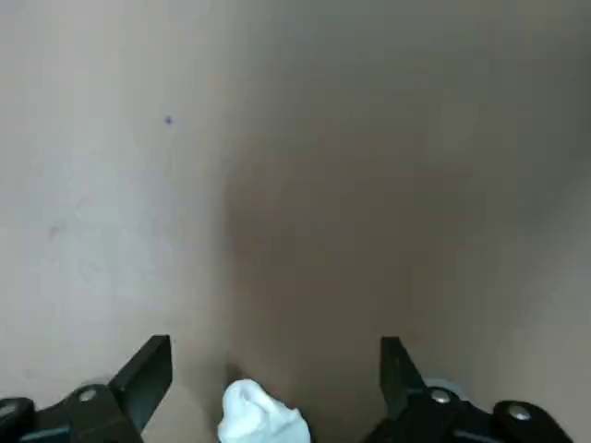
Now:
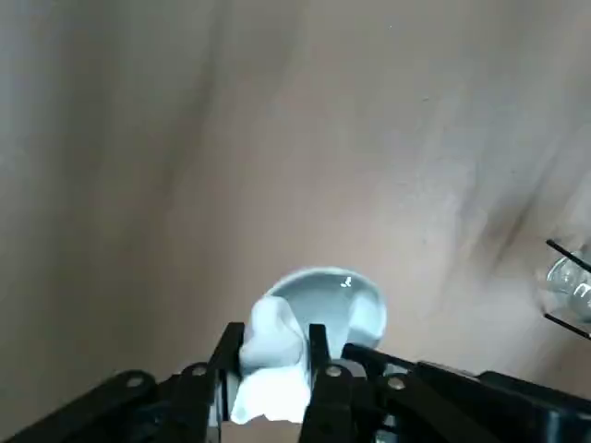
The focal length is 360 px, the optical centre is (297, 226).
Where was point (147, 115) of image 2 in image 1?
[353, 354]
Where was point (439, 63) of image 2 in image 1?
out of view
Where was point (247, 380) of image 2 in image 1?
moved
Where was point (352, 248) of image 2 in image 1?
out of view
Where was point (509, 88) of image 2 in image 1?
out of view
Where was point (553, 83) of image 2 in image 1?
out of view
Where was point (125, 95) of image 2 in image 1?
[325, 334]
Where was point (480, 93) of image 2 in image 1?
out of view
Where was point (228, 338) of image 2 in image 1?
on the gripper
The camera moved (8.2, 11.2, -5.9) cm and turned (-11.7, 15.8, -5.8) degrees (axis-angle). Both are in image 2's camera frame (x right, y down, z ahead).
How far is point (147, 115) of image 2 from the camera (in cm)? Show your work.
Match in image 1: (353, 354)
Lens distortion: small
Corrected for the turn = (353, 354) rotated by (11.7, -15.8, 5.8) degrees = (244, 275)
Shift in y = 275 - 115 = 160 px
Pixels from centre = 275 - 226 = 49 px
Depth = (focal length · move down - pixels from centre · move ahead) / shift = (360 · 11.2 - 49 · (-5.9)) / 160 = (4032 - (-289.1)) / 160 = 4321.1 / 160 = 27.0 cm
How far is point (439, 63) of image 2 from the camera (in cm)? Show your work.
Match in image 1: out of view, so can't triangulate
Depth ≈ 29.6 cm
